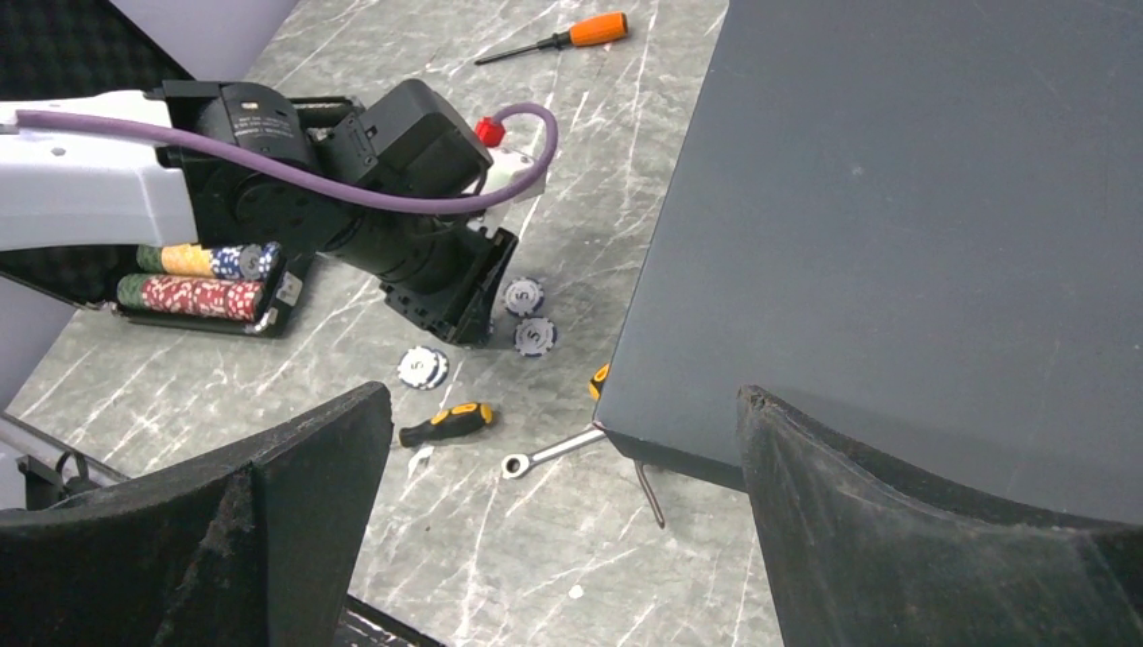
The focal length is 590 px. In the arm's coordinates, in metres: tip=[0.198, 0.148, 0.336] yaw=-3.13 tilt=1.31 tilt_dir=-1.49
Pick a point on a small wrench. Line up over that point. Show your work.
Small wrench: at (518, 464)
Spot straight below the gripper: (681, 526)
Gap right in the picture ≈ -0.132 m
Gap up in the picture ≈ 0.052 m
Picture right, in the arm's axes = (cos(yaw), sin(yaw)) = (cos(-3.13), sin(-3.13)) = (-1.000, -0.012)
Picture up, in the arm's axes = (-sin(yaw), cos(yaw)) = (0.012, -1.000)
Move = gap right · picture right + gap up · picture up = -0.132 · (-1.000, -0.012) + 0.052 · (0.012, -1.000) = (0.133, -0.050) m
New position = tip + move = (0.198, 0.148) + (0.133, -0.050) = (0.331, 0.098) m
Length of the move = √(0.133² + (-0.050)²) = 0.142 m
Lined up to begin with (within 0.02 m)? 0.142 ≥ 0.02, so no
